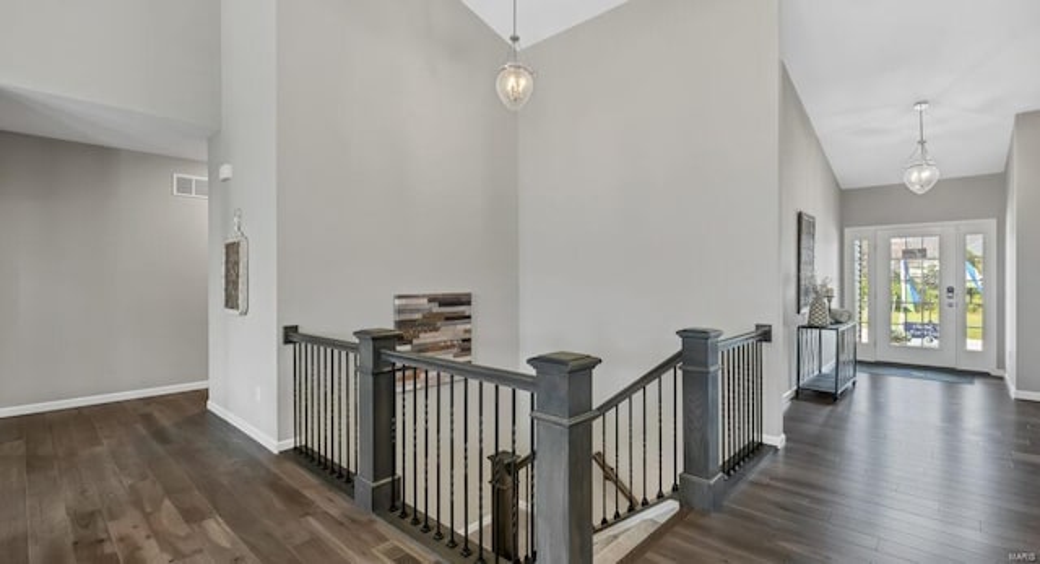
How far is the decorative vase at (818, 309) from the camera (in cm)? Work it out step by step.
Edges: (819, 295), (819, 327)
Physical size ≈ 34.0 cm
Size in pixels = 327 − 295 = 32 px
Focal length ≈ 490 px
Distance = focal length × physical size / size in pixels = 490 × 34.0 / 32 = 520.6 cm
